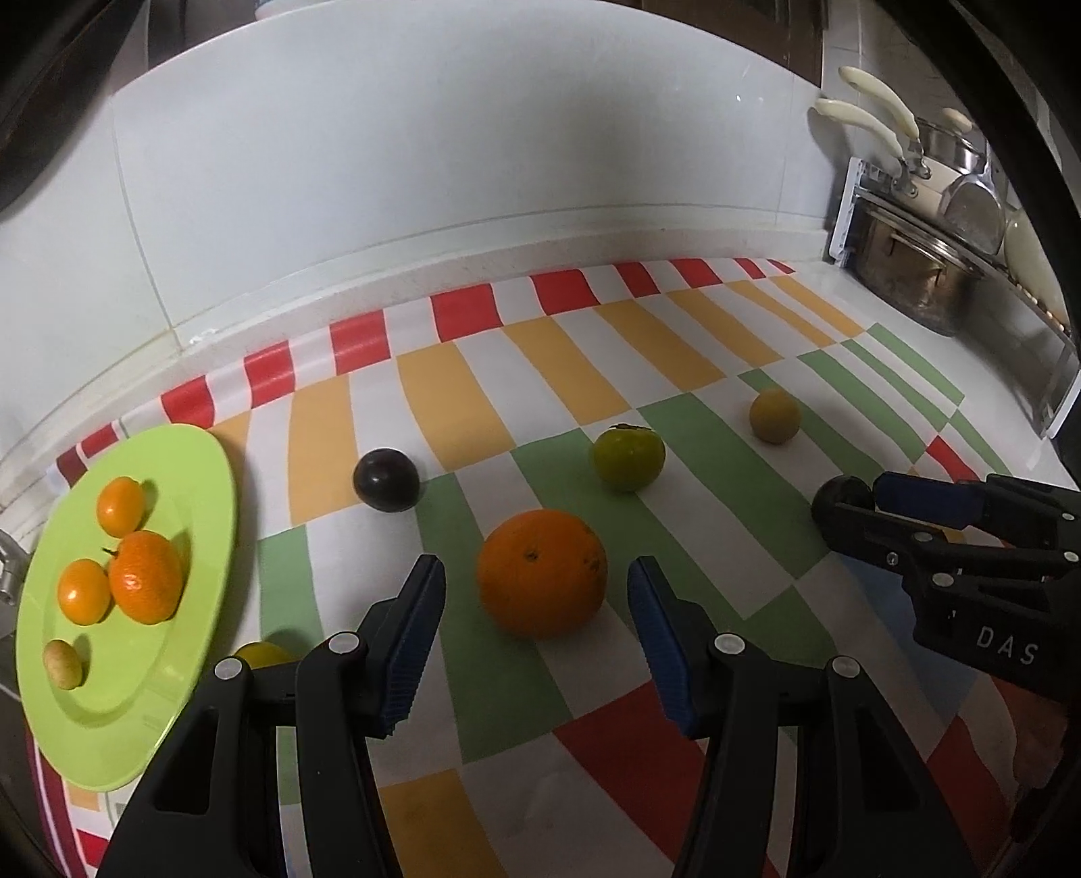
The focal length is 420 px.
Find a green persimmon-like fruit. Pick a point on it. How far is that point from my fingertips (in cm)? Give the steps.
Where the fingertips would meet: at (534, 567), depth ≈ 13.1 cm
Green persimmon-like fruit: at (629, 458), depth ≈ 16.0 cm
Forward = object depth - fingertip depth = 16.0 - 13.1 = 2.9 cm
Right of the fingertips ≈ 3.7 cm
Down from the fingertips ≈ -3.5 cm
Total distance = sqrt(forward^2 + right^2 + down^2) = sqrt(2.9^2 + 3.7^2 + (-3.5)^2) = 5.9 cm
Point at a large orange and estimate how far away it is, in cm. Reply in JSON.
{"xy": [541, 583], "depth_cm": 11.3}
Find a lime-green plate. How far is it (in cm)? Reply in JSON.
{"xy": [203, 487], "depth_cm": 15.7}
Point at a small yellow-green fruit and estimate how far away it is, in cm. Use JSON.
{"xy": [261, 654], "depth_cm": 10.2}
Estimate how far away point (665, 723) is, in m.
0.11
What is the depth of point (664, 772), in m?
0.10
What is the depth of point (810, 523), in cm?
15.7
